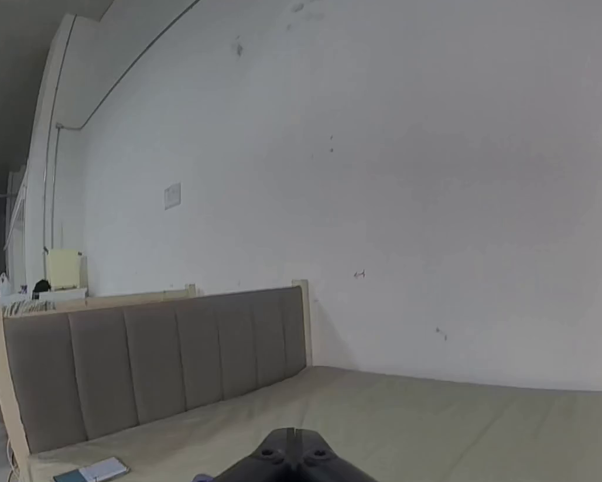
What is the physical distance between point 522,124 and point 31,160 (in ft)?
16.918

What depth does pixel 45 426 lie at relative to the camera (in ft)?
1.868

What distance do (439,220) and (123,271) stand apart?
106.93 inches

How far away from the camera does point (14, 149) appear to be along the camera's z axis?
15.469 ft

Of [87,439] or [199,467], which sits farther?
[87,439]

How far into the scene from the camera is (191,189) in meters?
2.103

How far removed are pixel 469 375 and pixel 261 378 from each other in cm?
77.1

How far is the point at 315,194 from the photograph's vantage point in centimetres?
149.3

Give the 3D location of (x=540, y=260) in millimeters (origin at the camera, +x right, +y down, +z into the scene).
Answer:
(784, 36, 916)

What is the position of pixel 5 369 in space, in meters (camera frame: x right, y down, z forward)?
(-0.696, 0.269, 0.533)

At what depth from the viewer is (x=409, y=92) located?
48.58 inches

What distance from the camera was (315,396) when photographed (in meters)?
1.000

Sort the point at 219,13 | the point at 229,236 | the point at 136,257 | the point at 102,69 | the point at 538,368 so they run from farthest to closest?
the point at 102,69
the point at 136,257
the point at 219,13
the point at 229,236
the point at 538,368

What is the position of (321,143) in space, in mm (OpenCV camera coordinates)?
(95, -446, 1482)

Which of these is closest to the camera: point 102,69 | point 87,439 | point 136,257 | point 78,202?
point 87,439

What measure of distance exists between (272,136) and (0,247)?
244.16 inches

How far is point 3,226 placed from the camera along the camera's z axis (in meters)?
4.640

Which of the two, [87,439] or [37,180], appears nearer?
[87,439]

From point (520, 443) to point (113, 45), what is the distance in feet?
16.147

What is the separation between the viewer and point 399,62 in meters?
1.258

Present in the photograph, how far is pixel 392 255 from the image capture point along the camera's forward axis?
1.254 meters

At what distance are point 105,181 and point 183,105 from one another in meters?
1.615

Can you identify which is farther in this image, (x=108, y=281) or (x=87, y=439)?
(x=108, y=281)
